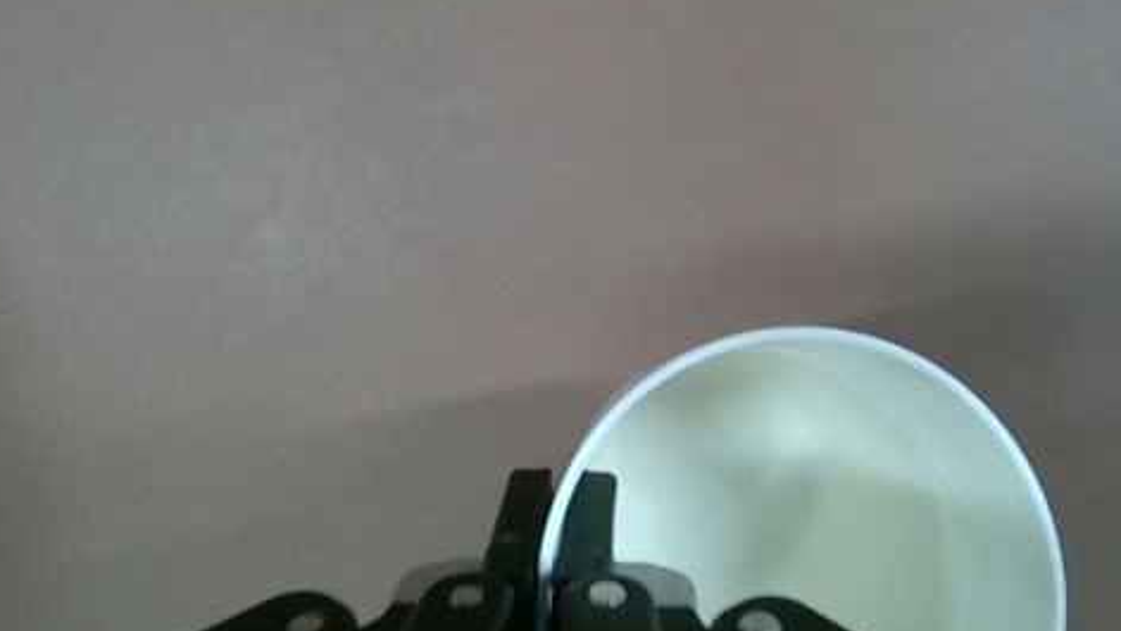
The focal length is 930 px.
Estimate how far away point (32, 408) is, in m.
0.264
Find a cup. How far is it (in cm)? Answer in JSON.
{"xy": [817, 467], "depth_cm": 20.5}
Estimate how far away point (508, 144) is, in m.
0.260
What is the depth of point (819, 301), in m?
0.256
